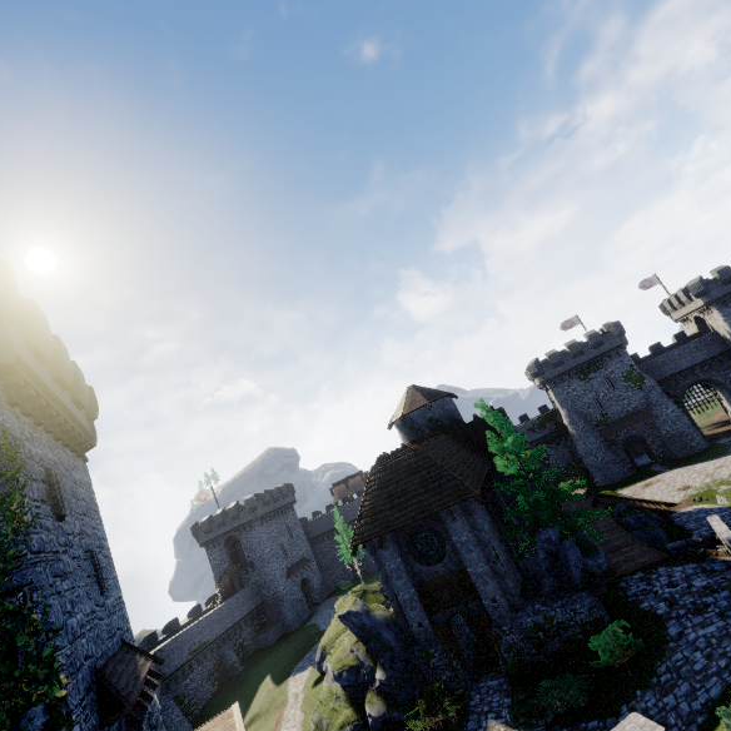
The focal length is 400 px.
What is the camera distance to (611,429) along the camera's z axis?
4940 centimetres

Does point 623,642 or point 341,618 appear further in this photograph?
point 341,618

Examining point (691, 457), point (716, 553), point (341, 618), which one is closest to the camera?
point (716, 553)

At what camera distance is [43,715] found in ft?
26.5

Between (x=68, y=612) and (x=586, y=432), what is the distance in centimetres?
5339

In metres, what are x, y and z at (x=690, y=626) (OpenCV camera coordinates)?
(10.98, 8.87, 13.76)

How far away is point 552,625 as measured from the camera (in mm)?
17108

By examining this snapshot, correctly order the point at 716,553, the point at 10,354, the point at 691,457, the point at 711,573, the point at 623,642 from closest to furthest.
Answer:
the point at 10,354 < the point at 623,642 < the point at 711,573 < the point at 716,553 < the point at 691,457

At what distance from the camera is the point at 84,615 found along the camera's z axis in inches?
442

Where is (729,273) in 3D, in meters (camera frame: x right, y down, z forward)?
(41.16, -10.32, 46.77)

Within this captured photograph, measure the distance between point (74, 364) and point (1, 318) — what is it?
7.14m

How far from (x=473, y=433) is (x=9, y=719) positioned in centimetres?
2872

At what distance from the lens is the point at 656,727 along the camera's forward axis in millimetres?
10374

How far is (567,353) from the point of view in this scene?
52013mm

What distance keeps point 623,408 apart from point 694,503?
76.7 ft

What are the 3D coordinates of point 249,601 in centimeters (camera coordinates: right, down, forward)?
(-1460, 2979, 4957)

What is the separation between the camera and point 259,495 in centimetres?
5549

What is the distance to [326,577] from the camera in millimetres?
60197

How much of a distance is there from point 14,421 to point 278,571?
48.8 metres

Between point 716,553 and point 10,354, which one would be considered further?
point 716,553

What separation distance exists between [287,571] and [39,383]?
49289 mm

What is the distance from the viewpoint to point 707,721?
1104 centimetres
